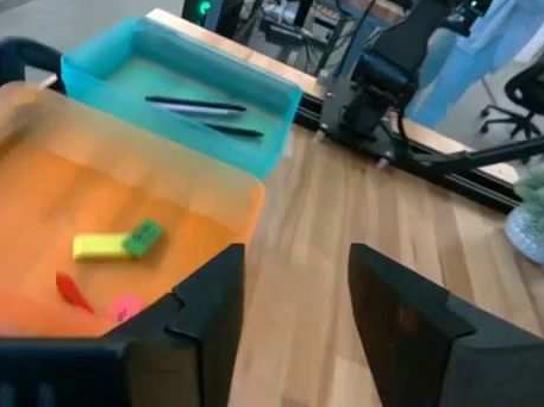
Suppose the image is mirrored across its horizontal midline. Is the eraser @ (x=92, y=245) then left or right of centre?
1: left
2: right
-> 1: left
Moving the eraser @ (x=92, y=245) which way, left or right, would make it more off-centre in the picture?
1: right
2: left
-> 2: left
